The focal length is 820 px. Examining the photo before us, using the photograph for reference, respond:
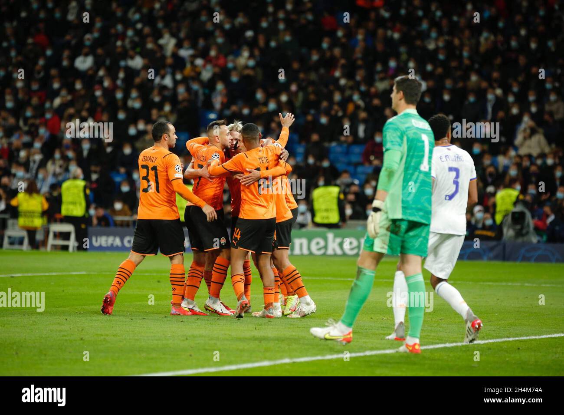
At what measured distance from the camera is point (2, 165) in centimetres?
2830

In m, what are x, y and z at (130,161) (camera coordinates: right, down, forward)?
(-5.07, -1.53, 27.48)

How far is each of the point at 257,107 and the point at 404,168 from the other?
21.4m

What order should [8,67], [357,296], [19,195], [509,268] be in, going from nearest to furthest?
1. [357,296]
2. [509,268]
3. [19,195]
4. [8,67]

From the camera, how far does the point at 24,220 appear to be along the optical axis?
2491cm

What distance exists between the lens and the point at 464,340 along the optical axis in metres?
8.34

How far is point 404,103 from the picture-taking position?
25.1ft

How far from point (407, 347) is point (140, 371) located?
8.28 ft

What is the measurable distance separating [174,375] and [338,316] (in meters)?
4.49

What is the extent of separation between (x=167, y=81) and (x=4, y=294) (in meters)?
18.5

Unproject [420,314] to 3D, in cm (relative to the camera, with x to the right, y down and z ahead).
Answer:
(126, 98, 748)

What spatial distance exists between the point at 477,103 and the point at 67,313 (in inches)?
744

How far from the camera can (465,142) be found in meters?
25.4

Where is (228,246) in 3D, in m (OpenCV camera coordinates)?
(-0.70, 0.51, 10.67)

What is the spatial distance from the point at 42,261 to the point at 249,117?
1083 cm

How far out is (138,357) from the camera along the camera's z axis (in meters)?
7.14

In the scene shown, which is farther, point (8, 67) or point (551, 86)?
point (8, 67)

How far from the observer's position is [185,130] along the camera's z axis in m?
28.7

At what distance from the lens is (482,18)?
98.2ft

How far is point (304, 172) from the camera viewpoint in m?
25.7

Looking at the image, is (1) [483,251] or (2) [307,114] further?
(2) [307,114]
